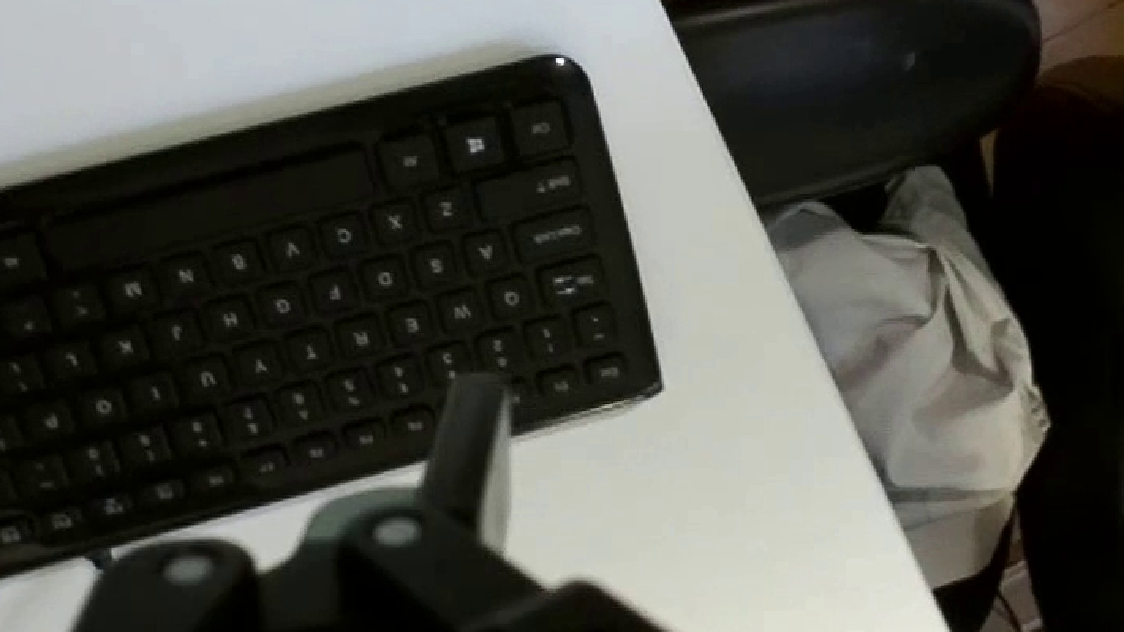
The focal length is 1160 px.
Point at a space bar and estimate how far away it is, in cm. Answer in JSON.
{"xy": [323, 182], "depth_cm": 40.8}
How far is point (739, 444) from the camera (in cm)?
48.7
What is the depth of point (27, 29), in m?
0.389
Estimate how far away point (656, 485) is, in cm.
48.6
